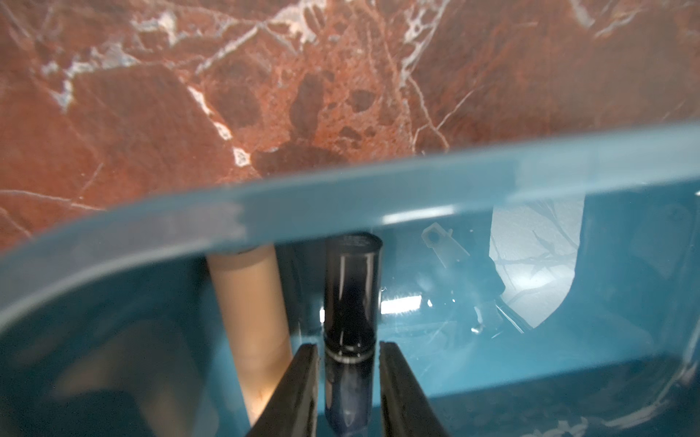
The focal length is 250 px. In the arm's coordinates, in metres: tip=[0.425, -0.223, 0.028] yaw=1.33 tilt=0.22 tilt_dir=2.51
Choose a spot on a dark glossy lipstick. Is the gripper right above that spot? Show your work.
Dark glossy lipstick: at (350, 295)
Going straight down, the gripper lands at: (348, 355)
Offset right in the image ≈ 0.000 m
Offset up in the image ≈ 0.029 m
Image right, in the arm's axes = (cos(yaw), sin(yaw)) = (cos(1.33), sin(1.33)) = (0.238, 0.971)
Image up, in the arm's axes = (-sin(yaw), cos(yaw)) = (-0.971, 0.238)
Move = offset right × image right + offset up × image up = 0.000 × (0.238, 0.971) + 0.029 × (-0.971, 0.238) = (-0.028, 0.007) m
Goal = tip + move = (0.425, -0.223) + (-0.028, 0.007) = (0.397, -0.216) m
Length of the move = √((-0.028)² + 0.007²) = 0.029 m
Lined up (within 0.02 m)? 0.029 ≥ 0.02, so no
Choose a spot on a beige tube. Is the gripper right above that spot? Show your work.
Beige tube: at (249, 302)
Going straight down, the gripper lands at: (348, 355)
Offset right in the image ≈ -0.033 m
Offset up in the image ≈ 0.028 m
Image right, in the arm's axes = (cos(yaw), sin(yaw)) = (cos(1.33), sin(1.33)) = (0.238, 0.971)
Image up, in the arm's axes = (-sin(yaw), cos(yaw)) = (-0.971, 0.238)
Move = offset right × image right + offset up × image up = -0.033 × (0.238, 0.971) + 0.028 × (-0.971, 0.238) = (-0.035, -0.025) m
Goal = tip + move = (0.425, -0.223) + (-0.035, -0.025) = (0.390, -0.248) m
Length of the move = √((-0.035)² + (-0.025)²) = 0.043 m
Lined up (within 0.02 m)? 0.043 ≥ 0.02, so no
